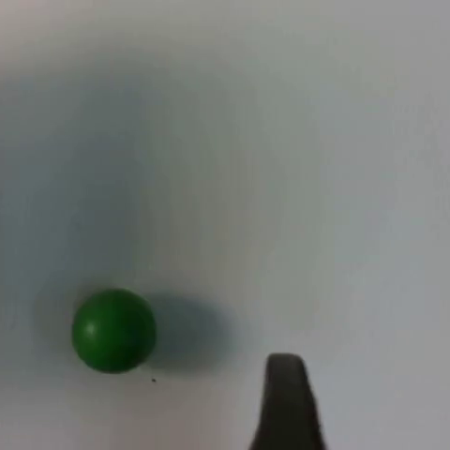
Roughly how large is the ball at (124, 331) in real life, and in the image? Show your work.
Physical span ~ 4.3 cm
Edges: (71, 331), (157, 331)
Span in the image = 157 - 71 = 86 px
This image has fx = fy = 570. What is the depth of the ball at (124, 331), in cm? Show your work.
Distance = focal length * physical span / span in the image = 570 * 4.3 / 86 = 28.5 cm
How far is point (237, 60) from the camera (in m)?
0.336
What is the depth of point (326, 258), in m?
0.321
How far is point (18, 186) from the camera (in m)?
0.334
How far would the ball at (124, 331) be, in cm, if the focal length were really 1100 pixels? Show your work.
Distance = focal length * physical span / span in the image = 1100 * 4.3 / 86 = 55.0 cm
